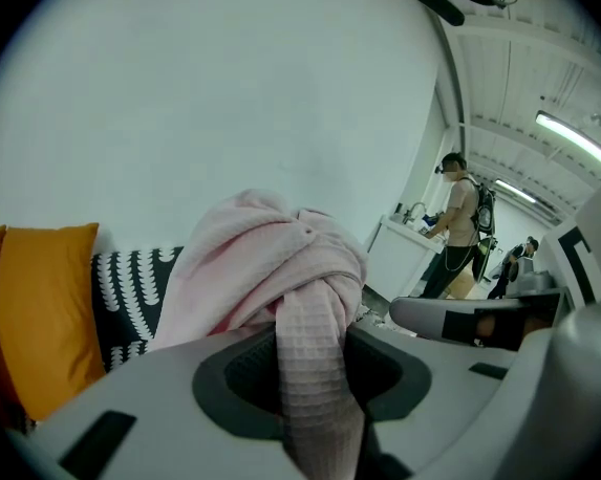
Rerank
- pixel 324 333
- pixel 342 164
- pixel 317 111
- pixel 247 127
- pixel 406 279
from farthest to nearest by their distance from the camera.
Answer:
pixel 406 279 > pixel 342 164 > pixel 317 111 > pixel 247 127 > pixel 324 333

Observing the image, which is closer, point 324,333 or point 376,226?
point 324,333

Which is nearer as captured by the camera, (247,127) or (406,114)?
(247,127)

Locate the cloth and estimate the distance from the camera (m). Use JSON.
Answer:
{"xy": [314, 377], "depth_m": 0.075}

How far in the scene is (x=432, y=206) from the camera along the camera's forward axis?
95.52 inches

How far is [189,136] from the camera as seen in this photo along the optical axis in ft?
1.06

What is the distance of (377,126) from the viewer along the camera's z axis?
667 mm

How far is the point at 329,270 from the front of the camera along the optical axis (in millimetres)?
99

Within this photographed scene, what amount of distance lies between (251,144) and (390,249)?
3.720 feet

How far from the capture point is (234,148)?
0.41m

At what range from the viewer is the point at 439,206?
8.610 ft

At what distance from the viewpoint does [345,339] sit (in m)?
0.09

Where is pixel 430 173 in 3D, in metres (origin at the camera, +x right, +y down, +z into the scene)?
(2.018, -1.072, 1.943)

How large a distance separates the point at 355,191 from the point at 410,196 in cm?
151.2

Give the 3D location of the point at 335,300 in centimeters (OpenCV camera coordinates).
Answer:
(2.2, 3.9, 9.6)

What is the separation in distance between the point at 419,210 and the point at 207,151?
1630 millimetres

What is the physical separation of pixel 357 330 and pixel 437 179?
3.31 m

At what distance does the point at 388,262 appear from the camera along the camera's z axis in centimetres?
112.2
